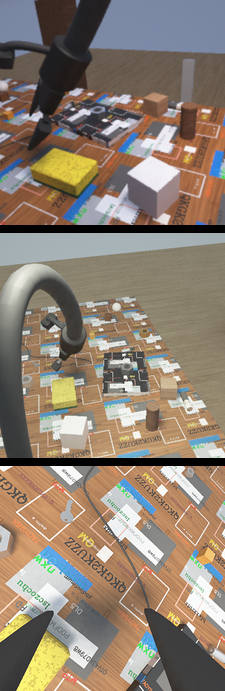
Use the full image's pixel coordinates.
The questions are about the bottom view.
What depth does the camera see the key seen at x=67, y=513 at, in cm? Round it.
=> About 23 cm.
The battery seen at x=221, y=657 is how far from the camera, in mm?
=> Its depth is about 261 mm.
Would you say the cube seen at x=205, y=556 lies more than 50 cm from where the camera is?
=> no
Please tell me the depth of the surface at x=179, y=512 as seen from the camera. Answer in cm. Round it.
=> Close to 32 cm.
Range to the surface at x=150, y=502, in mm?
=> Maybe 298 mm.
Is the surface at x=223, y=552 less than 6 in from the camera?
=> no
